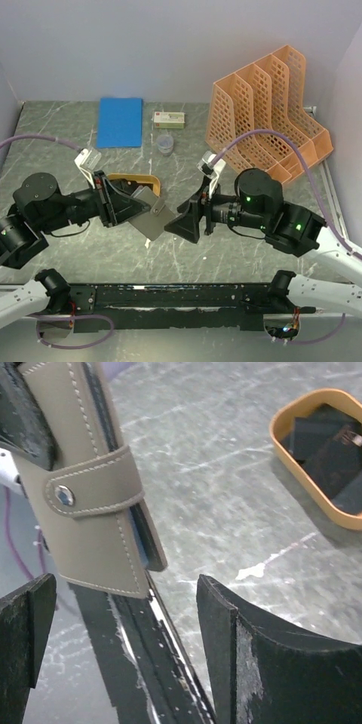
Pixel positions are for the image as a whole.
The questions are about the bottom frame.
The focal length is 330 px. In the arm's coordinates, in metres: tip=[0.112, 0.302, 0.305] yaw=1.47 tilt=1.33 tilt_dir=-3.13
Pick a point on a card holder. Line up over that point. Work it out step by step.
Card holder: pixel (86, 505)
Where the gripper would land: (126, 582)
Gap right in the image ≈ -0.003 m
Gap up in the image ≈ 0.025 m
Image right, in the arm's axes = (cos(yaw), sin(yaw)) = (cos(1.47), sin(1.47)) = (0.101, 0.995)
Image up, in the arm's axes = (-sin(yaw), cos(yaw)) = (-0.995, 0.101)
Move = gap right * image right + gap up * image up = -0.003 * (0.101, 0.995) + 0.025 * (-0.995, 0.101) = (-0.025, 0.000) m
New position = tip + move = (0.112, 0.302) + (-0.025, 0.000) = (0.087, 0.302) m
Length of the move = sqrt((-0.025)^2 + 0.000^2) = 0.025 m
Already lined up (within 0.02 m)? 0.025 >= 0.02, so no
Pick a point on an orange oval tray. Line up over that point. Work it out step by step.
Orange oval tray: pixel (290, 417)
Where the gripper would land: (126, 582)
Gap right in the image ≈ 0.113 m
Gap up in the image ≈ 0.292 m
Image right, in the arm's axes = (cos(yaw), sin(yaw)) = (cos(1.47), sin(1.47)) = (0.101, 0.995)
Image up, in the arm's axes = (-sin(yaw), cos(yaw)) = (-0.995, 0.101)
Move = gap right * image right + gap up * image up = 0.113 * (0.101, 0.995) + 0.292 * (-0.995, 0.101) = (-0.279, 0.142) m
New position = tip + move = (0.112, 0.302) + (-0.279, 0.142) = (-0.167, 0.444) m
Length of the move = sqrt((-0.279)^2 + 0.142^2) = 0.313 m
Already lined up (within 0.02 m)? 0.313 >= 0.02, so no
